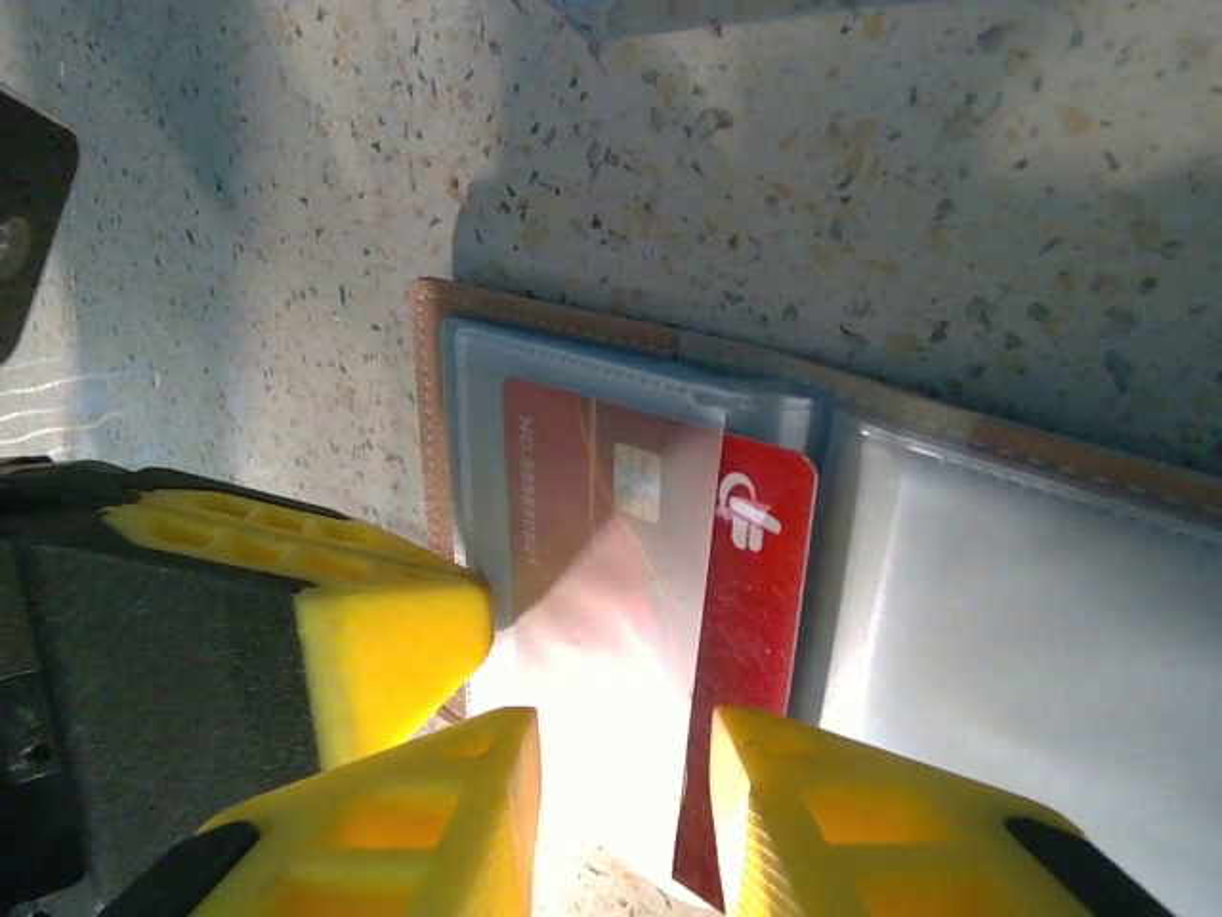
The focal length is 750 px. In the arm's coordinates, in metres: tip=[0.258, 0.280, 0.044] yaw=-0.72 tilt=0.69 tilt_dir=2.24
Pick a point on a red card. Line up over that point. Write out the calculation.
Red card: at (766, 491)
Going straight down, the gripper lands at: (714, 667)
Gap right in the picture ≈ 0.007 m
Gap up in the picture ≈ 0.029 m
Picture right, in the arm's axes = (cos(yaw), sin(yaw)) = (cos(-0.72), sin(-0.72)) = (0.752, -0.659)
Picture up, in the arm's axes = (-sin(yaw), cos(yaw)) = (0.659, 0.752)
Move = gap right × picture right + gap up × picture up = 0.007 × (0.752, -0.659) + 0.029 × (0.659, 0.752) = (0.024, 0.017) m
New position = tip + move = (0.258, 0.280) + (0.024, 0.017) = (0.282, 0.297) m
Distance to move = √(0.024² + 0.017²) = 0.029 m
Already lined up (within 0.02 m)? 0.029 ≥ 0.02, so no
